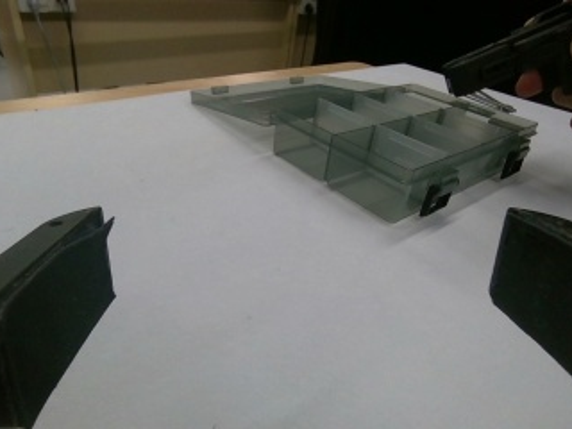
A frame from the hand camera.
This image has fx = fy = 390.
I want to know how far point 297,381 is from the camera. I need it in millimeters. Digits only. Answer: 160
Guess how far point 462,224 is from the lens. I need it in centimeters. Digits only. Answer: 27.9
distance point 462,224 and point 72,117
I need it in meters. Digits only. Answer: 0.344
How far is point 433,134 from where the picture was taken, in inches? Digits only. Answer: 12.7
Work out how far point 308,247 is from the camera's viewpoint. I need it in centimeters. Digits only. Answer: 23.4
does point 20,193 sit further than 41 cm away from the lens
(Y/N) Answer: N
